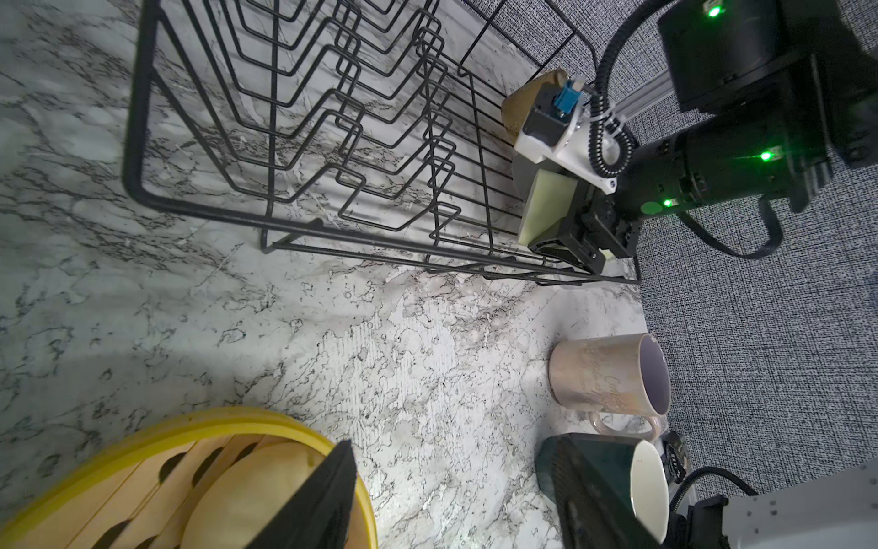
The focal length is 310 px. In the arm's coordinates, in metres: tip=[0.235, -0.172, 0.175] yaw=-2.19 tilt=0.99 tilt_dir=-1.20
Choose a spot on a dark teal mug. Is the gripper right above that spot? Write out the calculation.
Dark teal mug: at (626, 460)
Spot straight below the gripper: (296, 419)
Gap right in the picture ≈ 0.263 m
Gap up in the picture ≈ -0.042 m
Picture right, in the arm's axes = (cos(yaw), sin(yaw)) = (cos(-2.19), sin(-2.19)) = (-0.580, -0.814)
Picture up, in the arm's axes = (-sin(yaw), cos(yaw)) = (0.814, -0.580)
Move = gap right * picture right + gap up * picture up = 0.263 * (-0.580, -0.814) + (-0.042) * (0.814, -0.580) = (-0.187, -0.190) m
Goal = tip + move = (0.235, -0.172) + (-0.187, -0.190) = (0.048, -0.362) m
Length of the move = sqrt((-0.187)^2 + (-0.190)^2) = 0.267 m
Lined up (within 0.02 m)? 0.267 >= 0.02, so no
